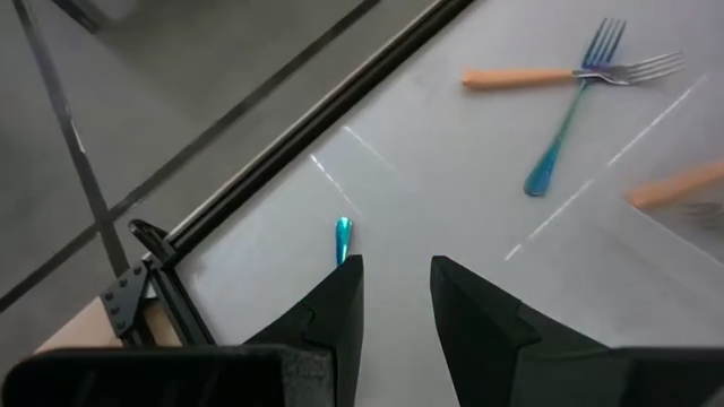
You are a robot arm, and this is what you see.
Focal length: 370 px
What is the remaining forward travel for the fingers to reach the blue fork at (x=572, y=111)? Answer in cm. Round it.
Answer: 28
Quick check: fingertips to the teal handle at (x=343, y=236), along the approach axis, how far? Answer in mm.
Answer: 242
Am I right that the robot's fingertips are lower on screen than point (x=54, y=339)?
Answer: no
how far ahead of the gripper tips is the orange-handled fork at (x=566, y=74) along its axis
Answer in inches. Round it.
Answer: 12
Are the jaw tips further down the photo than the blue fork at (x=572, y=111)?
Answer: yes
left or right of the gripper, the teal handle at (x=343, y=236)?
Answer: left
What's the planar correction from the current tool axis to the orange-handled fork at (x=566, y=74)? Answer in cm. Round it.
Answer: right by 20, up by 6
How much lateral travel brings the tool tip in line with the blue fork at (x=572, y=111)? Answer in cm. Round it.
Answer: right by 20
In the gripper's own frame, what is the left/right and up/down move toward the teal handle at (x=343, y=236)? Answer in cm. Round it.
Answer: left by 3, down by 10
